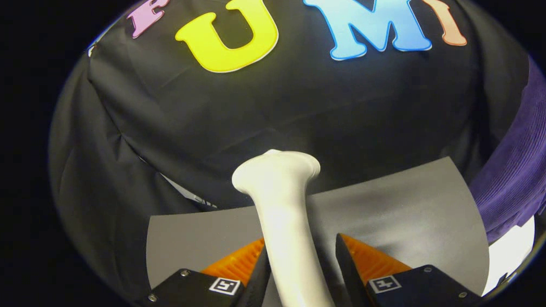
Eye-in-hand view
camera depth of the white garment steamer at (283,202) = 14.9 centimeters
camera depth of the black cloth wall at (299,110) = 57.9 centimeters
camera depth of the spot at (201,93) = 51.8 centimeters
